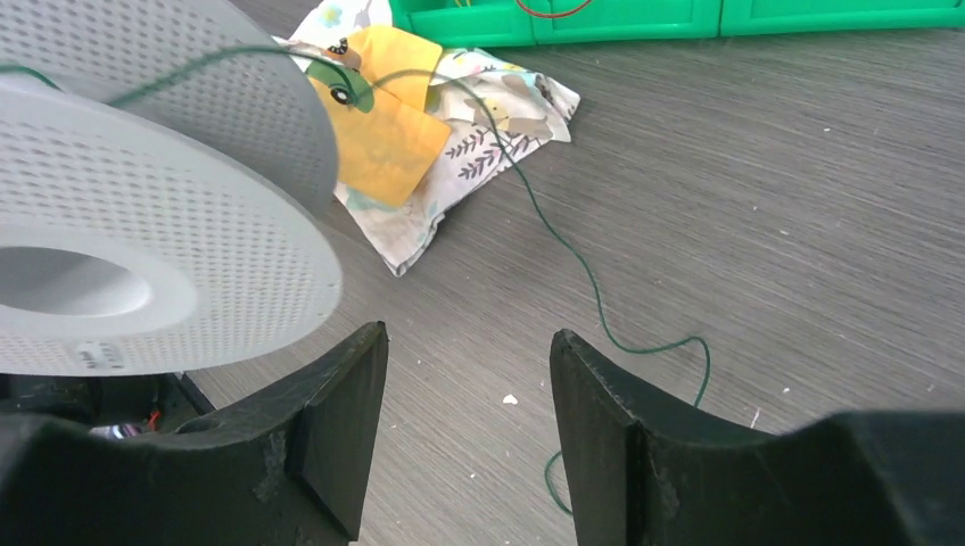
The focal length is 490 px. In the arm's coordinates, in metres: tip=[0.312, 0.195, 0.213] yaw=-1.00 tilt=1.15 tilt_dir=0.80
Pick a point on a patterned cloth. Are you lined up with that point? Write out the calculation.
Patterned cloth: at (530, 105)
Going straight down, the gripper lands at: (610, 366)
Offset right in the image ≈ -0.039 m
Offset up in the image ≈ 0.188 m
Image right, in the arm's axes = (cos(yaw), sin(yaw)) = (cos(-1.00), sin(-1.00)) = (0.540, -0.841)
Image up, in the arm's axes = (-sin(yaw), cos(yaw)) = (0.841, 0.540)
Move = offset right * image right + offset up * image up = -0.039 * (0.540, -0.841) + 0.188 * (0.841, 0.540) = (0.137, 0.134) m
Target = tip + move = (0.312, 0.195) + (0.137, 0.134) = (0.449, 0.329) m
Length of the move = sqrt(0.137^2 + 0.134^2) = 0.192 m
Lined up (within 0.02 m)? 0.192 >= 0.02, so no
